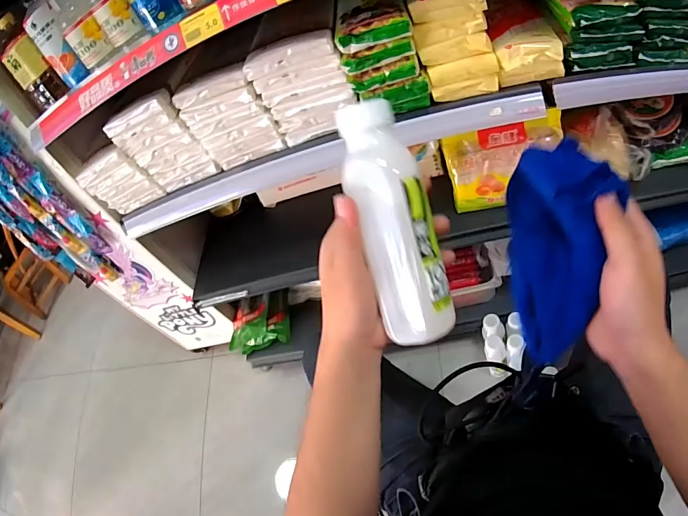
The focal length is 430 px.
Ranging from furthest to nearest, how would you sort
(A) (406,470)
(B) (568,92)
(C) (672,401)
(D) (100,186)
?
(D) (100,186)
(B) (568,92)
(A) (406,470)
(C) (672,401)

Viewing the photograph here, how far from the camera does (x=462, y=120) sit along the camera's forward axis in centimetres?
63.0

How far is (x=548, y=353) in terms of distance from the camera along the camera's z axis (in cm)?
29.2

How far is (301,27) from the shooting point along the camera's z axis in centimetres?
60.0

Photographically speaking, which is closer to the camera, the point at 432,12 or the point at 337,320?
the point at 337,320

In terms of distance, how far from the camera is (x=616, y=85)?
22.13 inches

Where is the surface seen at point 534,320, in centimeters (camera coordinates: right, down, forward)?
(14.4, 4.7, 30.3)

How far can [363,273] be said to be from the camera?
0.316 m

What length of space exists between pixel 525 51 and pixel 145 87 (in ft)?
2.065

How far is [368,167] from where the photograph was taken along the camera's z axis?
0.297 m

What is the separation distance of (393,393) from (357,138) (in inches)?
18.32

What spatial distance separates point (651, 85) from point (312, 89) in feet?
1.868

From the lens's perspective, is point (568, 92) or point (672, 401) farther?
point (568, 92)

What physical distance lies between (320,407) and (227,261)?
4.808ft

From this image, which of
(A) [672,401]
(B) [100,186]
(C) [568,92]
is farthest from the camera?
(B) [100,186]

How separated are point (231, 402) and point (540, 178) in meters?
1.249

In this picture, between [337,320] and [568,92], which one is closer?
[337,320]

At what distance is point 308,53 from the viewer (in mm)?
585

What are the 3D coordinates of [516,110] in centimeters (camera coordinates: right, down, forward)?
(26.4, -23.6, 61.1)

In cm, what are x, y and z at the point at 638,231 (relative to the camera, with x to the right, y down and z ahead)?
(19.8, -2.2, 24.4)

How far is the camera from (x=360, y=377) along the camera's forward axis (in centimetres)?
34.4

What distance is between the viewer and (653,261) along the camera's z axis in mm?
233

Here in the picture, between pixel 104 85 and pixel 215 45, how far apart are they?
0.725ft
